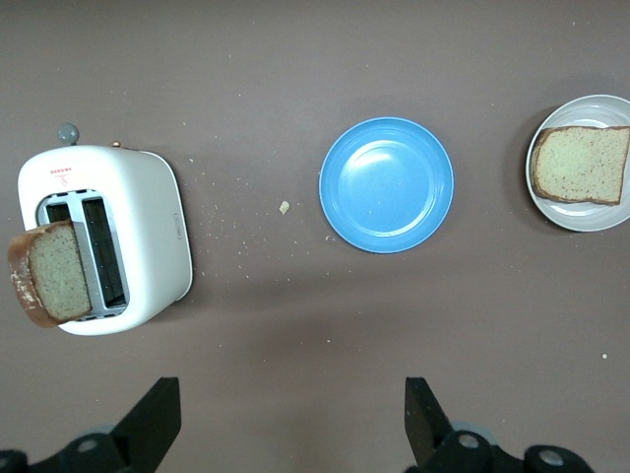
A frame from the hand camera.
### How far would the fingers have to move in a straight line to touch the toaster located at (148, 236)? Use centimeters.
35.3 centimeters

